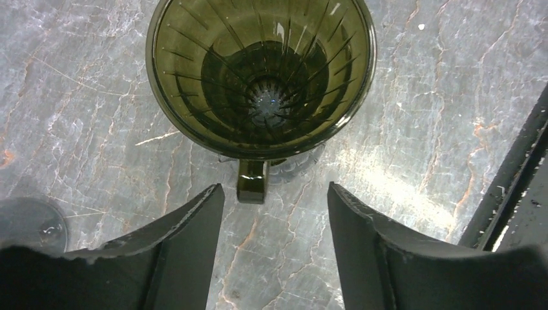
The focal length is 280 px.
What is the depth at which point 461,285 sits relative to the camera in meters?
0.046

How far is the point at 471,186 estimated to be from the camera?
290 mm

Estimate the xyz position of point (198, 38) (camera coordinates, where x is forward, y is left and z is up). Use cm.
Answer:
(15.0, 4.3, 6.3)

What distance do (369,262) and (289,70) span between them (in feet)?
0.462

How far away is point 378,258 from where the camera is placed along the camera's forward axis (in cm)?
7.4

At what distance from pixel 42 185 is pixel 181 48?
25.8 centimetres

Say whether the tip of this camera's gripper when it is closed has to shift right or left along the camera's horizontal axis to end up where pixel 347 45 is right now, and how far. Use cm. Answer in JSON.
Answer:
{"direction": "right", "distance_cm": 3.7}

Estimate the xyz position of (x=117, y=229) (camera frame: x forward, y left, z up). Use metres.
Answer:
(0.280, 0.163, -0.075)

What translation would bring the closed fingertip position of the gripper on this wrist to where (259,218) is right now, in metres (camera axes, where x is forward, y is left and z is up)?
(0.134, 0.018, -0.045)

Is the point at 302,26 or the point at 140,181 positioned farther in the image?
the point at 140,181

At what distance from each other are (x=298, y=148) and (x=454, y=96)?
26.5cm

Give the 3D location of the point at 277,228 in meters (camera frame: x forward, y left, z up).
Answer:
(0.282, 0.001, -0.074)

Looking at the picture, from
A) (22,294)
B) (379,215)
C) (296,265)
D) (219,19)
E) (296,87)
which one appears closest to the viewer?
(22,294)

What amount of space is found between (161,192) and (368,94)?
0.798 ft

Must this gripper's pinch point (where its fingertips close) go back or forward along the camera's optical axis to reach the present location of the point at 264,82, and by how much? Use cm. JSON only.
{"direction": "forward", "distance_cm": 5.1}

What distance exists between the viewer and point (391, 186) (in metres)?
0.289

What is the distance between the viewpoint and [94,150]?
29.2 cm

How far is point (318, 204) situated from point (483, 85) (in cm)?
22.7

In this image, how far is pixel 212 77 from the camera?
16.4 cm

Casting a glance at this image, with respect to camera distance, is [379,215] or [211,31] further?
[211,31]

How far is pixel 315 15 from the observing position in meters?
0.151

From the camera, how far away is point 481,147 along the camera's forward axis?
0.973 ft

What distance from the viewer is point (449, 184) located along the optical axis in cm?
29.0

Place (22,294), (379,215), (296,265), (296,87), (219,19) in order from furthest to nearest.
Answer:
1. (296,265)
2. (296,87)
3. (219,19)
4. (379,215)
5. (22,294)

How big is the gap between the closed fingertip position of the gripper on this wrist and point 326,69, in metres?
0.075

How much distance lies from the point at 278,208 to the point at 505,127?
261 millimetres
